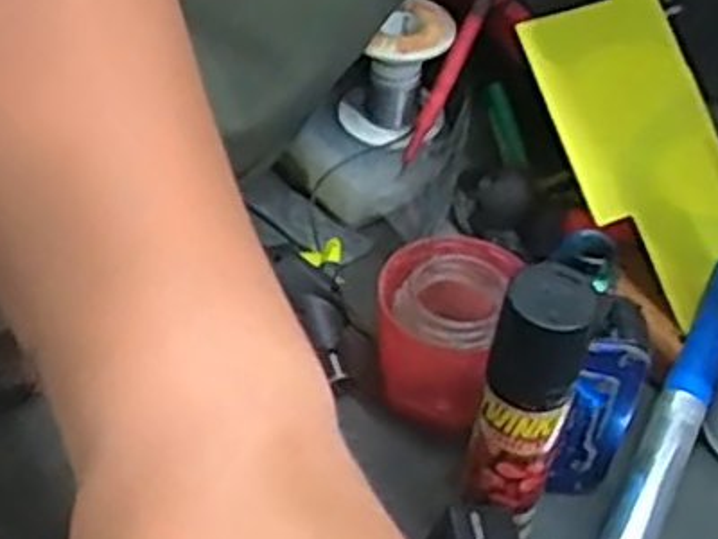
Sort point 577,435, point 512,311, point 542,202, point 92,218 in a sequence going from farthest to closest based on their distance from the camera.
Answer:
point 542,202
point 577,435
point 512,311
point 92,218

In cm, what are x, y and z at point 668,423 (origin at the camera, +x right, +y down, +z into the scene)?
(12.0, 6.0, 41.4)

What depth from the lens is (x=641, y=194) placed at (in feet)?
1.491

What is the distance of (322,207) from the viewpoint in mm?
529

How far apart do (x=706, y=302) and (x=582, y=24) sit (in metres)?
0.131

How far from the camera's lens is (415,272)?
441 millimetres

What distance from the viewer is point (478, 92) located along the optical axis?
1.765ft

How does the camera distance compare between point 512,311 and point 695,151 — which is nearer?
point 512,311

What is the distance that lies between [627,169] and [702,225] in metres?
0.042

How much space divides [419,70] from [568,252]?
0.628ft

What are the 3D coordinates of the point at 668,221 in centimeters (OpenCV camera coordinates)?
(13.2, -2.0, 45.8)

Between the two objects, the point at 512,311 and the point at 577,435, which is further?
the point at 577,435

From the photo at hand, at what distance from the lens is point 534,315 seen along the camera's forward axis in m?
0.316

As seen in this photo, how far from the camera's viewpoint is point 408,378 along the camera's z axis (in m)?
0.445

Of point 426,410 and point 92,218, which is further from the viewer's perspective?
point 426,410

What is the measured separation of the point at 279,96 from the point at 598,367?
20.0 centimetres

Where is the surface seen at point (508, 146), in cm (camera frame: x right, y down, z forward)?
(7.4, -6.1, 53.2)

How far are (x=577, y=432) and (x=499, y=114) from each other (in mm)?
193

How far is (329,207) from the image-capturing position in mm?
527

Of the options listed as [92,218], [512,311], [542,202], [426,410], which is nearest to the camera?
[92,218]

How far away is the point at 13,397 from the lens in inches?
16.74

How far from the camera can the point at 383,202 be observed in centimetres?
51.5

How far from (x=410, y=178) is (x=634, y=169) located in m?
0.127
